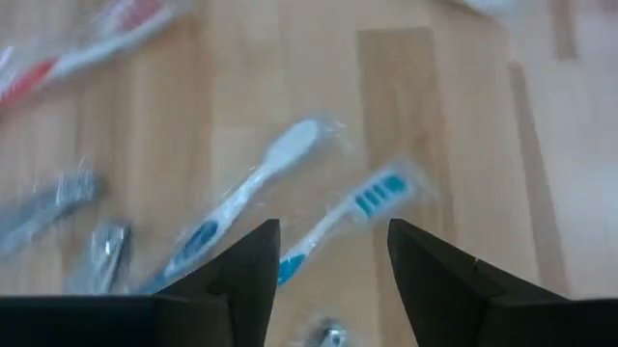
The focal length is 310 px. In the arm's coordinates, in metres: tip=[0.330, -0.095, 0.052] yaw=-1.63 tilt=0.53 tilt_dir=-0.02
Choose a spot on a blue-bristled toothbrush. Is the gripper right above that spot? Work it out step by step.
Blue-bristled toothbrush: at (362, 202)
Where the gripper would land: (333, 232)
Error right in the picture: about 0.016 m
Error up in the picture: about 0.016 m
Picture right, in the arm's axes = (cos(yaw), sin(yaw)) = (cos(-1.63), sin(-1.63)) = (-0.059, -0.998)
Picture up, in the arm's axes = (-sin(yaw), cos(yaw)) = (0.998, -0.059)
Move = error right * picture right + error up * picture up = 0.016 * (-0.059, -0.998) + 0.016 * (0.998, -0.059) = (0.015, -0.017) m
Goal = tip + move = (0.330, -0.095) + (0.015, -0.017) = (0.345, -0.112) m
Length of the move = sqrt(0.015^2 + (-0.017)^2) = 0.023 m
Lined up (within 0.02 m)? 0.023 >= 0.02, so no
